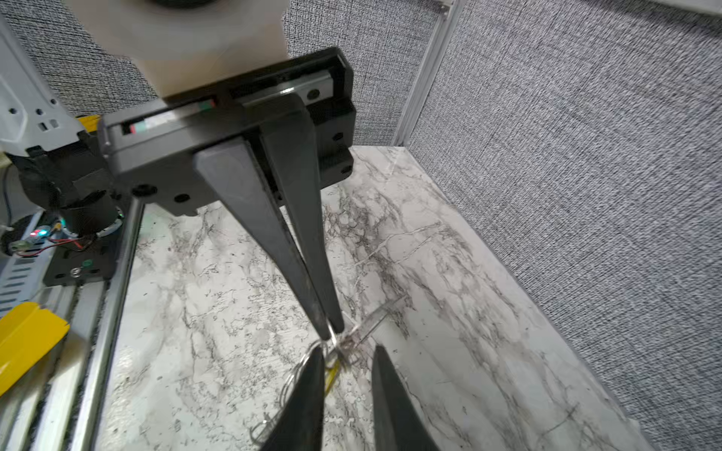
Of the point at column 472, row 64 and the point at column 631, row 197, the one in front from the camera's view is the point at column 631, row 197.
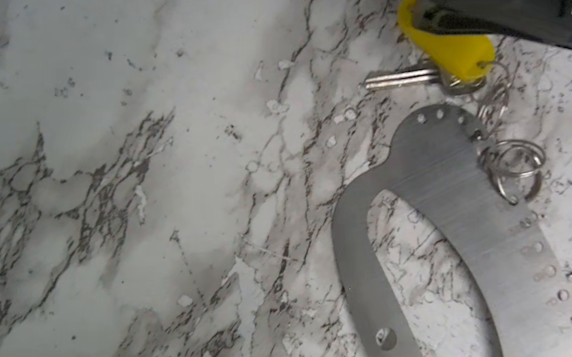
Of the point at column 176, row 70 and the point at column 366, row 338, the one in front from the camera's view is the point at column 366, row 338.
